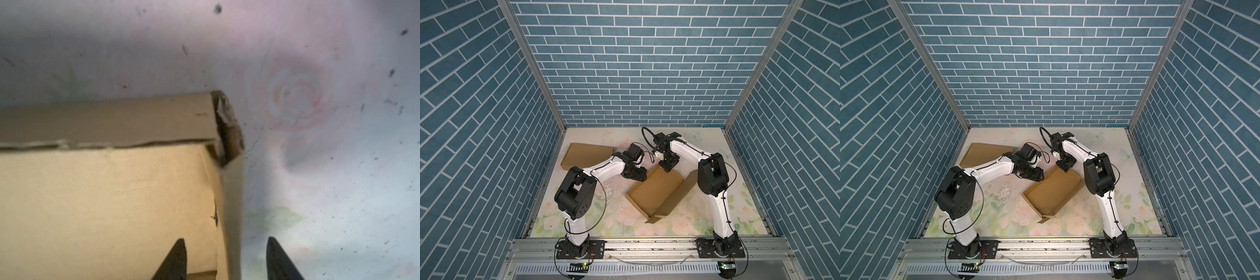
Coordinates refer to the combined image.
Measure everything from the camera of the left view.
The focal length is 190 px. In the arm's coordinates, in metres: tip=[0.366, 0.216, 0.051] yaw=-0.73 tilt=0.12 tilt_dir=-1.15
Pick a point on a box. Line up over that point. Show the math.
Box: at (83, 211)
Spot straight below the gripper: (215, 195)
Offset right in the image ≈ -0.084 m
Offset up in the image ≈ -0.002 m
Image right, in the arm's axes = (cos(yaw), sin(yaw)) = (cos(-0.73), sin(-0.73)) = (0.745, -0.667)
Image up, in the arm's axes = (-sin(yaw), cos(yaw)) = (0.667, 0.745)
Move = offset right × image right + offset up × image up = -0.084 × (0.745, -0.667) + (-0.002) × (0.667, 0.745) = (-0.064, 0.055) m
Target = tip + move = (0.366, 0.216) + (-0.064, 0.055) = (0.302, 0.271) m
Distance to move = √((-0.064)² + 0.055²) = 0.084 m
Lined up to begin with (within 0.02 m)? 0.084 ≥ 0.02, so no
